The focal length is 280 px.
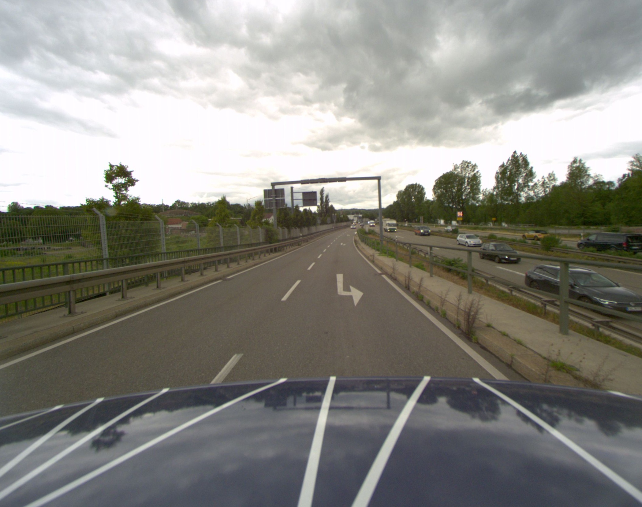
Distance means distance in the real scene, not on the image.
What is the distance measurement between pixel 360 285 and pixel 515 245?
92.9ft

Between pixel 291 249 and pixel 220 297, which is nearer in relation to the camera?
pixel 220 297

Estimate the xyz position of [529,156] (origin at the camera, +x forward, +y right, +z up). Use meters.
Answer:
(66.44, 52.44, 24.47)

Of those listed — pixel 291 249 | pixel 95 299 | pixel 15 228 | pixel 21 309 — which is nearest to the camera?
pixel 21 309

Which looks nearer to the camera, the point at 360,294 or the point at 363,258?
the point at 360,294

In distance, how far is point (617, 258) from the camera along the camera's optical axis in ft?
60.9

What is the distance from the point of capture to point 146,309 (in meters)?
6.95

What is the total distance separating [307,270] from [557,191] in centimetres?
7350

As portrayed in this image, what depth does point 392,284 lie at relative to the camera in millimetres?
8983

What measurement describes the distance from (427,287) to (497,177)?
85.7 meters

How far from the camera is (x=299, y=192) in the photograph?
1783 inches

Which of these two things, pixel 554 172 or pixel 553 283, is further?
pixel 554 172

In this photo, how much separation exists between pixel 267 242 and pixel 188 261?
1309cm

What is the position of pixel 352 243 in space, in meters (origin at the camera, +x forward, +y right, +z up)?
(34.62, 4.01, 1.25)

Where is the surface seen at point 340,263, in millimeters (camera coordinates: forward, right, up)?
(15527, 1106, -556)

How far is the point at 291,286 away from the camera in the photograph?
9562 mm

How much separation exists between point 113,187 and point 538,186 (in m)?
85.2

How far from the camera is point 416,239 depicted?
43496mm

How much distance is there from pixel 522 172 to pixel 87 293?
3349 inches

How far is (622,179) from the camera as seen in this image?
44.3 metres

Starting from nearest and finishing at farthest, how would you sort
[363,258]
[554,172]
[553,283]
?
[553,283], [363,258], [554,172]

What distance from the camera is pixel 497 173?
249ft

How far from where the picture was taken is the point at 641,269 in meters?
16.7
